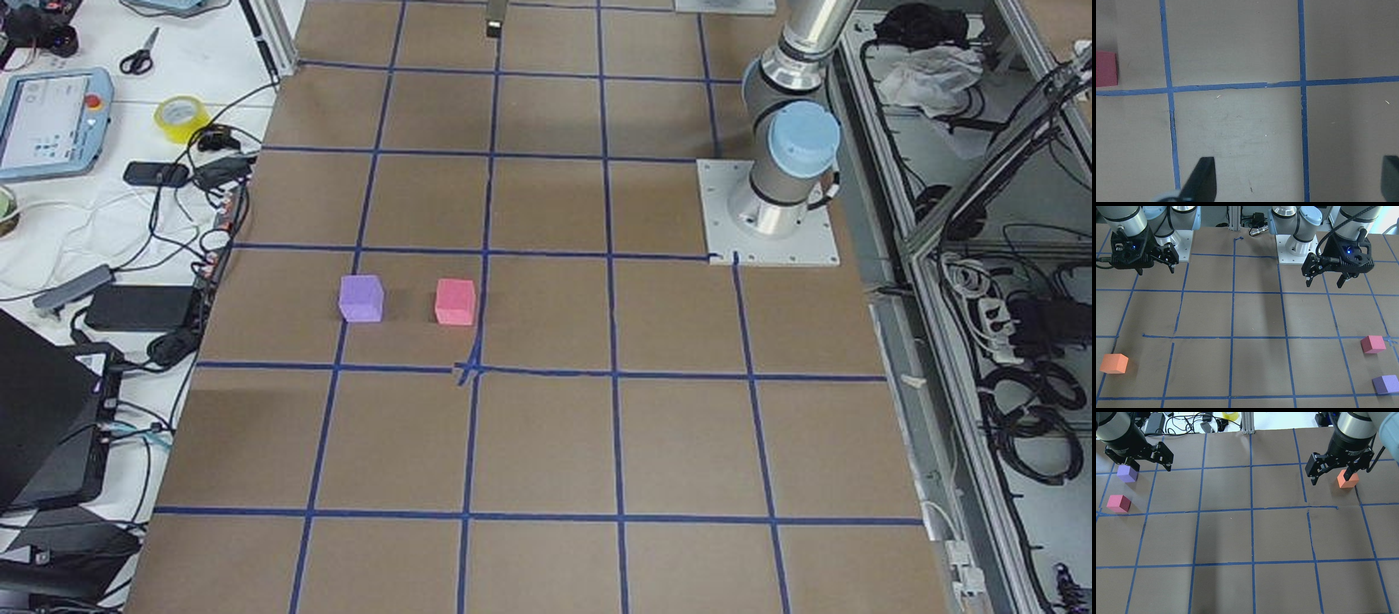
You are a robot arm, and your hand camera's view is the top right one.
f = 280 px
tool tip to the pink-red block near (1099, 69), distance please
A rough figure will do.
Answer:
44 cm
